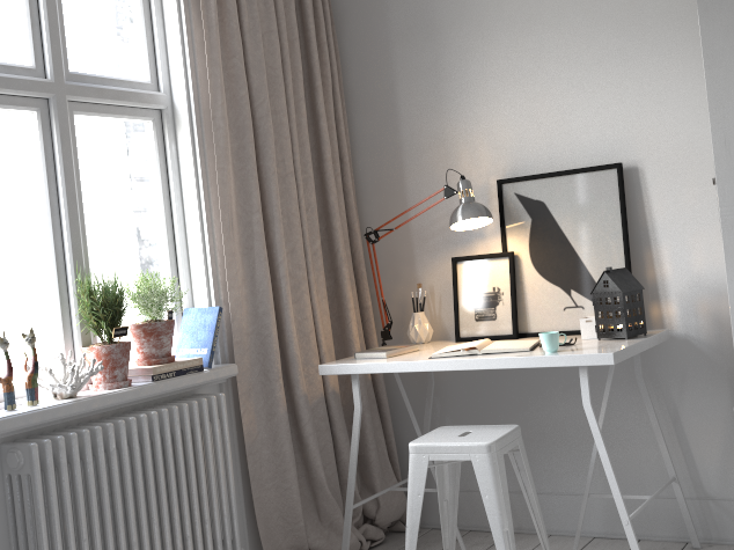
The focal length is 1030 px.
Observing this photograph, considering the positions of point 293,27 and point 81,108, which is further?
point 293,27

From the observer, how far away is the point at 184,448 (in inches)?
131

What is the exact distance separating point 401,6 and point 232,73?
0.88 meters

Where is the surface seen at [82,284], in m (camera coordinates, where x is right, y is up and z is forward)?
(-0.88, -0.03, 3.17)

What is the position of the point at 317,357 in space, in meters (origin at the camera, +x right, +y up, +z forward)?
(-0.19, -0.31, 3.94)

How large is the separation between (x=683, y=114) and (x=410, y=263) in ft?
4.08

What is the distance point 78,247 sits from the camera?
3.25m

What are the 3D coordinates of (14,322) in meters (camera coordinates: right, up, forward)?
(-1.06, -0.14, 3.08)

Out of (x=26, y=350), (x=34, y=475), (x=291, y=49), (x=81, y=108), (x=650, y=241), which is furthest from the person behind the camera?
(x=291, y=49)

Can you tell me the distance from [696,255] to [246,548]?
192cm

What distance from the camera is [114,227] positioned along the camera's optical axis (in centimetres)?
346

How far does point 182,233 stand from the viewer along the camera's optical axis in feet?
12.1

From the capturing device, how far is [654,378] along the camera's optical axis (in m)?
3.77

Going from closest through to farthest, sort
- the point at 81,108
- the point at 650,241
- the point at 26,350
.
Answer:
the point at 26,350, the point at 81,108, the point at 650,241

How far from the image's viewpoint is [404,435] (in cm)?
433

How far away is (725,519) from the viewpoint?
367cm

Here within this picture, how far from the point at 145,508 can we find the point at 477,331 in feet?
4.84

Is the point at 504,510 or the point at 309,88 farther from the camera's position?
the point at 309,88

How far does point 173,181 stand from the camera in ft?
12.0

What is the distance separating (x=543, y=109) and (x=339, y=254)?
0.97 meters

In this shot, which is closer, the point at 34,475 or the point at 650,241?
the point at 34,475

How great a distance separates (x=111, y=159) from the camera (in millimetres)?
3477

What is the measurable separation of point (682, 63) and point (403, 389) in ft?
5.13
